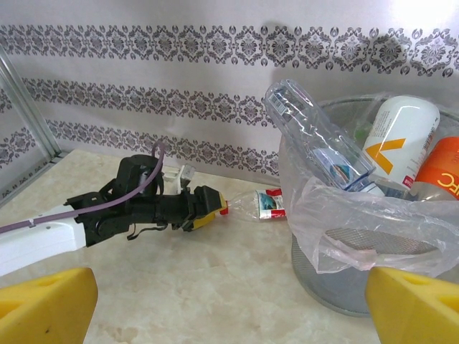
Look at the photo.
> Trimming the picture strip by strip from its bottom, does the white bottle at <407, 120> survive longer than the white cap at <371, 189>?
yes
> If this photo were printed on thin paper and viewed from the front, which side would the orange bottle at <437, 178> be on, right or left?
right
